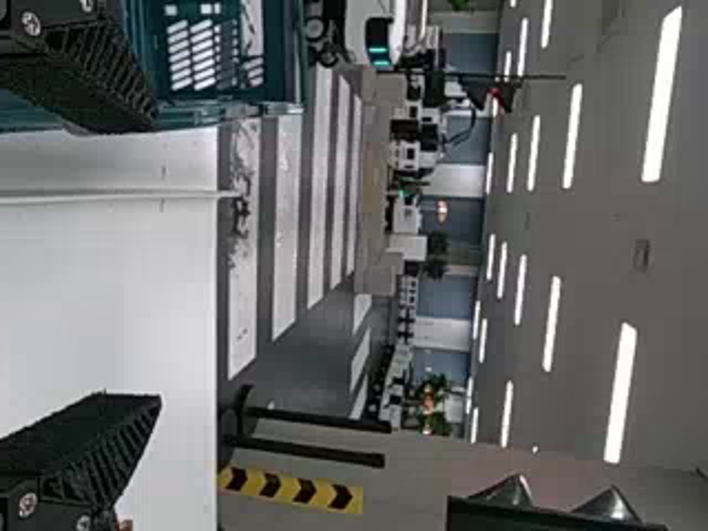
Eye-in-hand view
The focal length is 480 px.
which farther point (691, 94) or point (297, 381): Point (297, 381)
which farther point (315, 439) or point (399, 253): Point (399, 253)
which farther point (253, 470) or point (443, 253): Point (443, 253)
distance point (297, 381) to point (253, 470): 1.53m
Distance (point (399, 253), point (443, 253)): 4.23m
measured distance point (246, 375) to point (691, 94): 3.50m
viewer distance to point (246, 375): 2.91m
